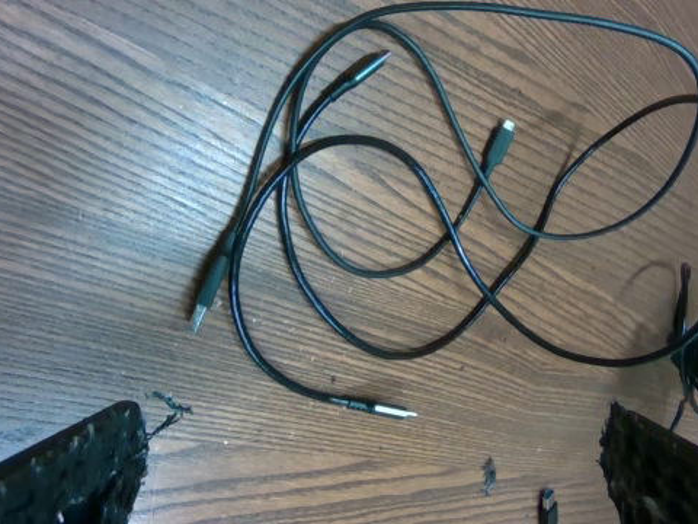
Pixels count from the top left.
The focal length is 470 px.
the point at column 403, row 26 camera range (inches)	10
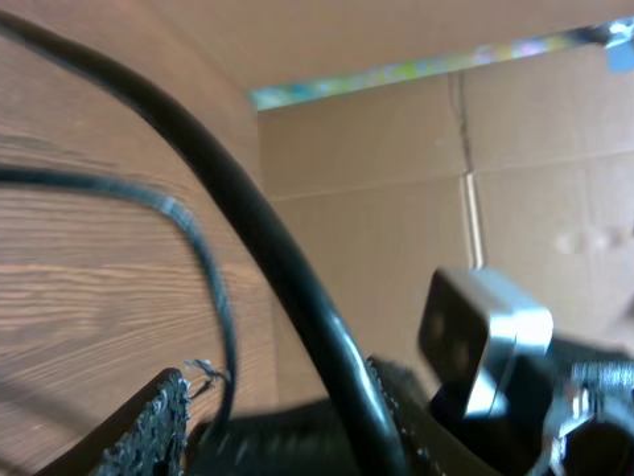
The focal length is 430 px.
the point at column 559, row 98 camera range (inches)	33
